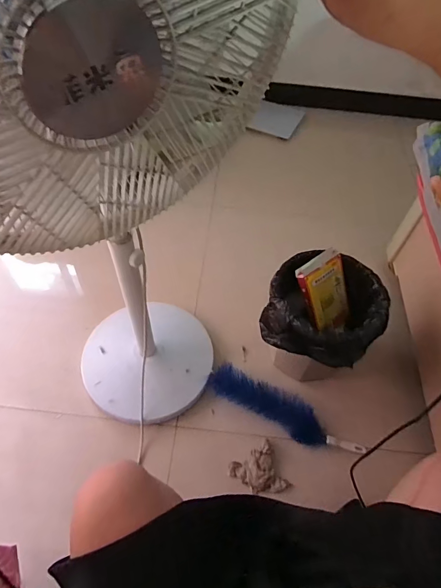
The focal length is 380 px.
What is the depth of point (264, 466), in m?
0.856
